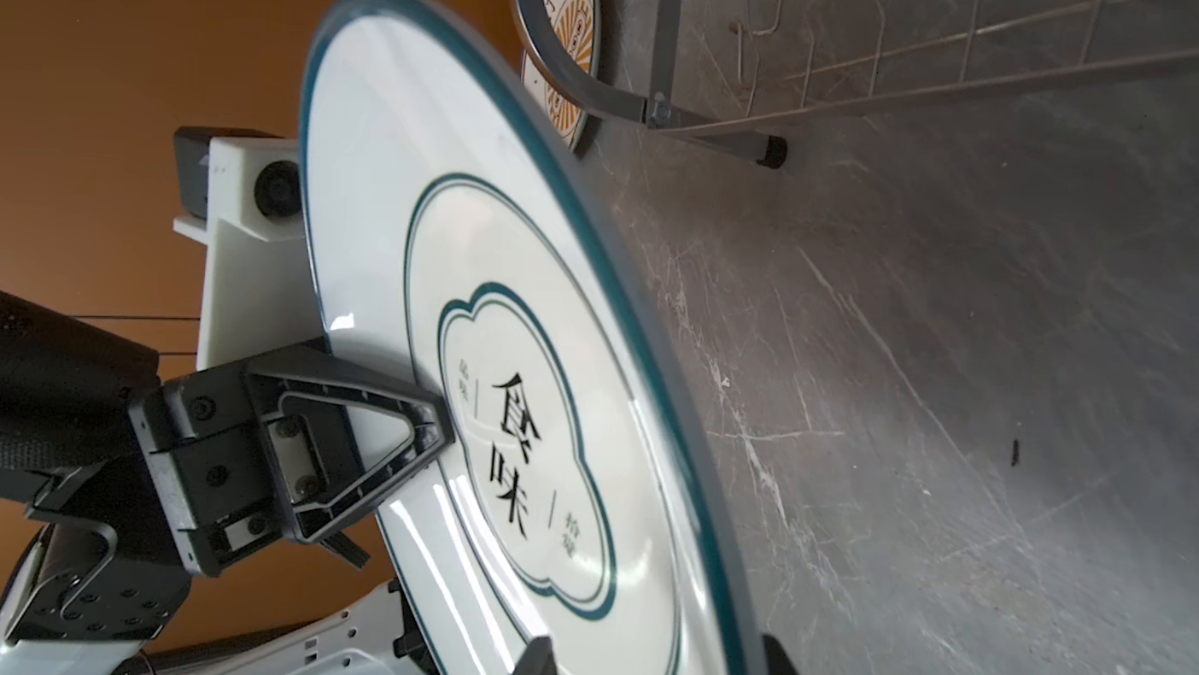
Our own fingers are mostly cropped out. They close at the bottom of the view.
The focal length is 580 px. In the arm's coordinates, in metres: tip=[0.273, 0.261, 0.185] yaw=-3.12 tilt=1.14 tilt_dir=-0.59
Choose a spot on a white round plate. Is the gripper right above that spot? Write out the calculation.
White round plate: pixel (559, 531)
Going straight down, the gripper lands at: (1118, 530)
Error right in the image: about -0.047 m
Error up in the image: about 0.010 m
Image right, in the arm's axes = (cos(yaw), sin(yaw)) = (cos(-3.12), sin(-3.12)) = (-1.000, -0.022)
Image up, in the arm's axes = (-sin(yaw), cos(yaw)) = (0.022, -1.000)
Move = error right * image right + error up * image up = -0.047 * (-1.000, -0.022) + 0.010 * (0.022, -1.000) = (0.047, -0.009) m
New position = tip + move = (0.273, 0.261) + (0.047, -0.009) = (0.320, 0.252) m
Distance to move = sqrt(0.047^2 + (-0.009)^2) = 0.048 m
Lined up (within 0.02 m)? 0.048 >= 0.02, so no
